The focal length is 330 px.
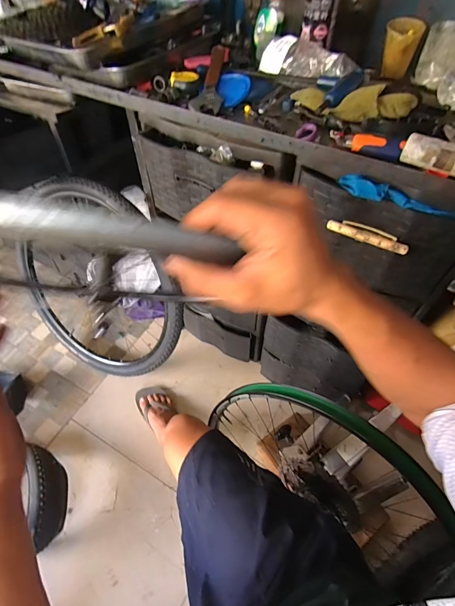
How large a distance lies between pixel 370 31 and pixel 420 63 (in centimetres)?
14.1

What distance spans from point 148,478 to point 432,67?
1256 mm

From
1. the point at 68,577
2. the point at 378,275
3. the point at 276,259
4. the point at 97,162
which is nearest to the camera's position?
the point at 276,259

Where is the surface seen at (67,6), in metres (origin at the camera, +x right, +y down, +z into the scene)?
(-0.313, -0.581, 0.652)

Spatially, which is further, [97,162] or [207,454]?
[97,162]

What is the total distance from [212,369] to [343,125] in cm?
92.3

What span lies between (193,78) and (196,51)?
0.202 meters

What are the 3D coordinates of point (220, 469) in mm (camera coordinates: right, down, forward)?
(-12, 283, 568)

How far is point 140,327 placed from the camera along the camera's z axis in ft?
4.522

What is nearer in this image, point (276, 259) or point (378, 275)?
point (276, 259)

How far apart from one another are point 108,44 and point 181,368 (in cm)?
95.7

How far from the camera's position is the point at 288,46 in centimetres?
64.2

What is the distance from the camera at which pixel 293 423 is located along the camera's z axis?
1063mm

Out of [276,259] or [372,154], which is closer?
[276,259]

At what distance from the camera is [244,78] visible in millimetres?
665

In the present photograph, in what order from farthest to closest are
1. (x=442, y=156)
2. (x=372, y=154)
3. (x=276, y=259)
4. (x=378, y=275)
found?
(x=378, y=275) → (x=372, y=154) → (x=442, y=156) → (x=276, y=259)

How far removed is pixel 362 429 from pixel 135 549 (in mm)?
753

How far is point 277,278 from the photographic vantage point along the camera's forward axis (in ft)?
0.737

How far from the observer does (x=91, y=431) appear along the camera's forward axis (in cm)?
112.2

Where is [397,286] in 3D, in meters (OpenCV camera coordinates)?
(0.330, -0.031, 0.649)

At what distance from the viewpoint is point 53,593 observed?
82.0 centimetres

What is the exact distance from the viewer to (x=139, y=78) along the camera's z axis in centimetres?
73.1

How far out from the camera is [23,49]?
666 millimetres
